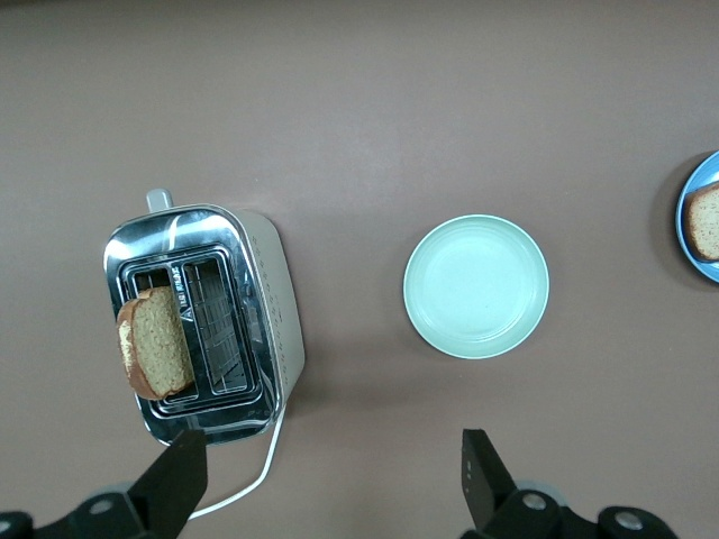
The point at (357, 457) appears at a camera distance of 643mm.
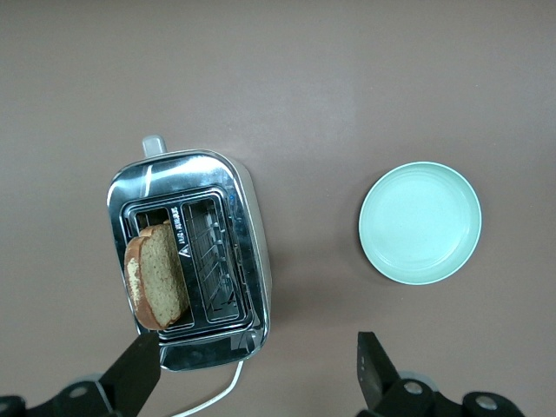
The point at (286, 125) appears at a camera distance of 536mm.
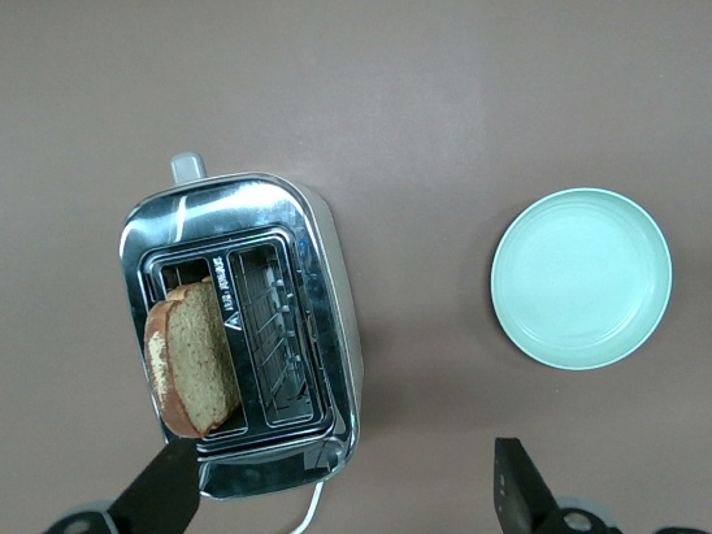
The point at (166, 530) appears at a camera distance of 133mm.
